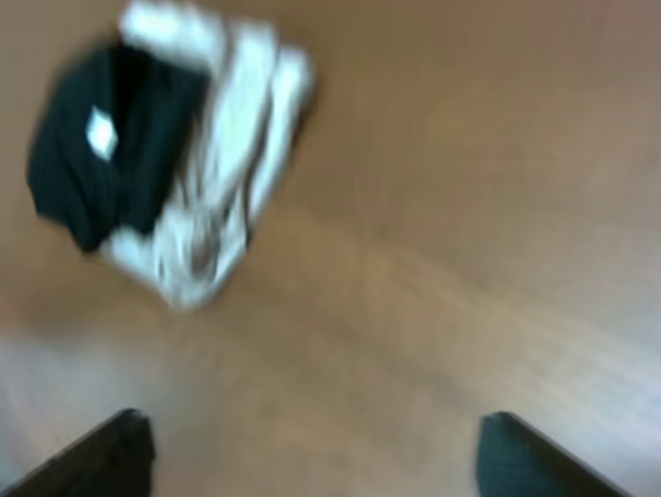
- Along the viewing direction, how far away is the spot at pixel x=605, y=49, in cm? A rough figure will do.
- Close to 40 centimeters.
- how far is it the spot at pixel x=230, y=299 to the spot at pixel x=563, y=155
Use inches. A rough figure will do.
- The distance is about 13 inches.
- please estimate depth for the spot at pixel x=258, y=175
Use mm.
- Its depth is about 535 millimeters.
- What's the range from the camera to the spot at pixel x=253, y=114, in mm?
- Roughly 513 millimeters from the viewpoint.
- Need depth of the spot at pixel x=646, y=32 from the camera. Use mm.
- It's roughly 389 millimeters from the lens.
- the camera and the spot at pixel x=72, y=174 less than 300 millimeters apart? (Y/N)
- N
